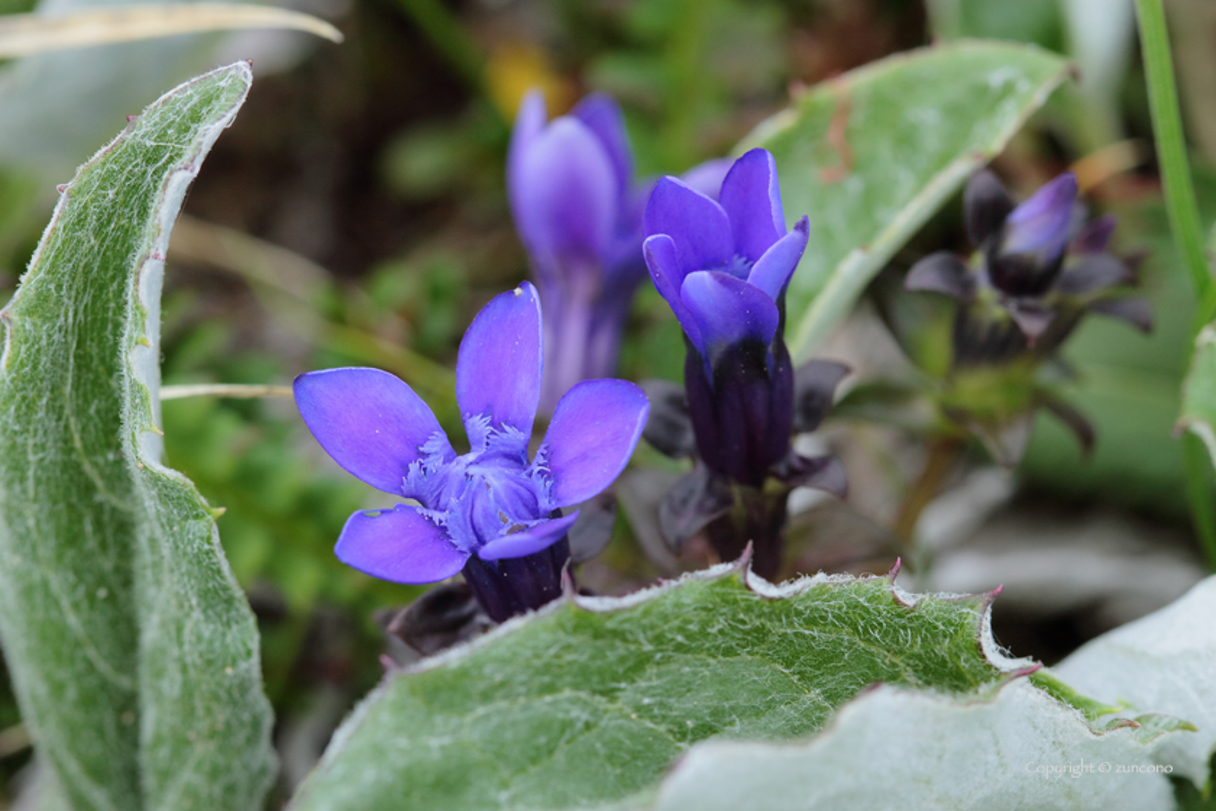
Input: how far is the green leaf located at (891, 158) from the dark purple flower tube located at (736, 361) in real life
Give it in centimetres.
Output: ~3.9 centimeters
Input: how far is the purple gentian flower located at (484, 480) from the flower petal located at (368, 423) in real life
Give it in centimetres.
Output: ~0.8 centimeters
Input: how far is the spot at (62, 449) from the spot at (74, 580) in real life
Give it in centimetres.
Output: ~1.0 centimeters
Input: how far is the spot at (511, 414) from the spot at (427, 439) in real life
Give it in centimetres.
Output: ~0.5 centimeters
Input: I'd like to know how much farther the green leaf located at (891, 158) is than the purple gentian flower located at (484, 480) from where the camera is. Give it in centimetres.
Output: ~3.9 centimeters
